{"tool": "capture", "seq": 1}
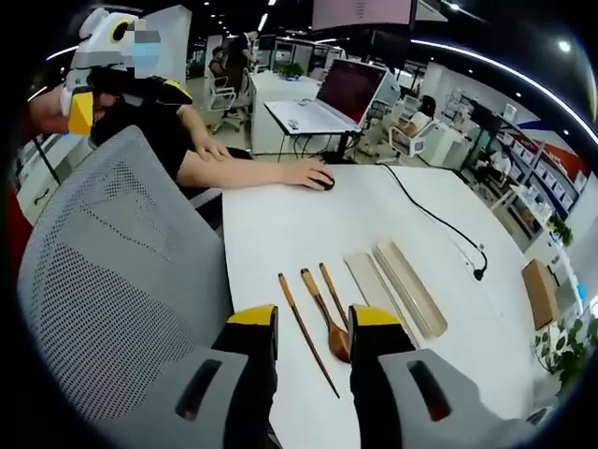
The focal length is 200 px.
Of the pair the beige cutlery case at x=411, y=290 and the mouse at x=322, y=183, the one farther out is the mouse.
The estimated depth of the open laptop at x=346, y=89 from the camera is 0.638 meters.
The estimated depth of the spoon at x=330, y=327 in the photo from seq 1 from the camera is 0.279 meters.
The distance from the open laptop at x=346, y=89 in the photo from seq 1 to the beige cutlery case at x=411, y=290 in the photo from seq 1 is 0.711 meters.
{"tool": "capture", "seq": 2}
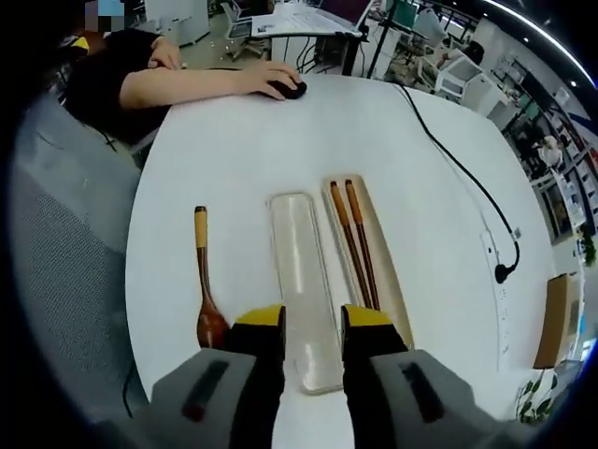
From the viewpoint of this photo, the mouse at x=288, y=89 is 0.314 meters away.
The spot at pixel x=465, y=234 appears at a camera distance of 0.254 meters.
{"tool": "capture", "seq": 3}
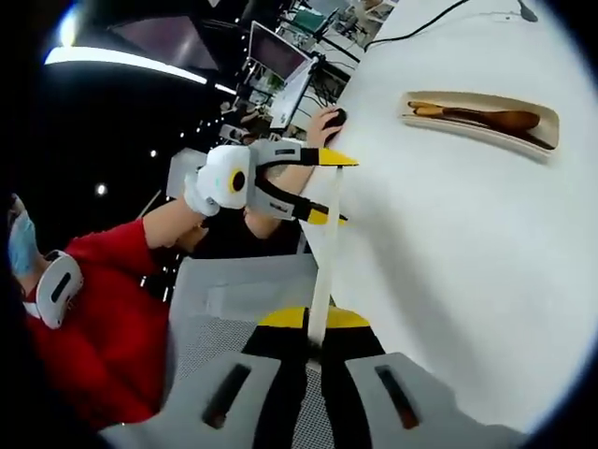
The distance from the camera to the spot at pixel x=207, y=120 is 3.720 meters.
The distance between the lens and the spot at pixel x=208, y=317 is 0.255 meters.
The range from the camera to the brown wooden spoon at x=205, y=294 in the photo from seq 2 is 0.182 meters.
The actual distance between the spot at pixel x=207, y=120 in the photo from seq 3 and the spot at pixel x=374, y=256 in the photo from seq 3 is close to 4.824 meters.
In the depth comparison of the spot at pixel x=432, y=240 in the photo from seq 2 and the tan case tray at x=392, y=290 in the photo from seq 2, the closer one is the tan case tray at x=392, y=290 in the photo from seq 2.
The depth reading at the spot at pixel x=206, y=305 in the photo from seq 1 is 0.259 meters.
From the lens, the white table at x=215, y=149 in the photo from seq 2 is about 0.267 meters away.
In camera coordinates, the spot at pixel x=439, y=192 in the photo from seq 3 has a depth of 0.189 meters.
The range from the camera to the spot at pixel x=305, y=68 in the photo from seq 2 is 1.640 meters.
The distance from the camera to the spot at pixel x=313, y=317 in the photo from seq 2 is 0.190 meters.
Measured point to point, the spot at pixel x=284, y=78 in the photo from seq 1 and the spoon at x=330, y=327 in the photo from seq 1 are 3.196 meters apart.
